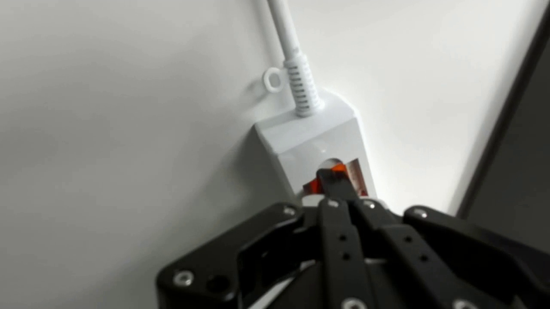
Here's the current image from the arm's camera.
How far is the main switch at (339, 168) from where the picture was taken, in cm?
16.9 centimetres

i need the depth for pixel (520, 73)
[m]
0.229 metres

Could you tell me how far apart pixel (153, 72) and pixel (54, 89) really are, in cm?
4.5 centimetres

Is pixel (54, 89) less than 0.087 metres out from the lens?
No

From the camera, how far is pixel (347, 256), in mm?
88 millimetres

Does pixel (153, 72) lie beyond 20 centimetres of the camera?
No

